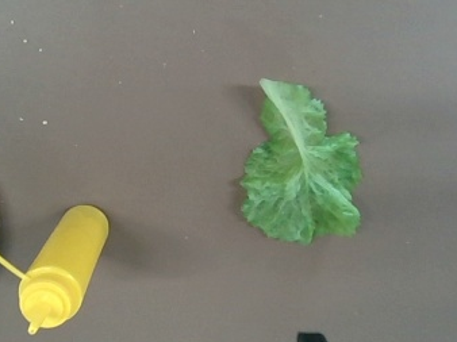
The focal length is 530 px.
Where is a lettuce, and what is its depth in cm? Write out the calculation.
Pixel: (300, 177)
Edges: (293, 241), (317, 97)
Apparent span = √((317 − 293)² + (241 − 97)²) = 146 px
Real span ≈ 14.2 cm
Depth = focal length × real span / apparent span = 530 × 14.2 / 146 = 51.5 cm
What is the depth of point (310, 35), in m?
0.474
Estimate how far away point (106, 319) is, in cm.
54.9
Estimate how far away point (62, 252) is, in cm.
41.3
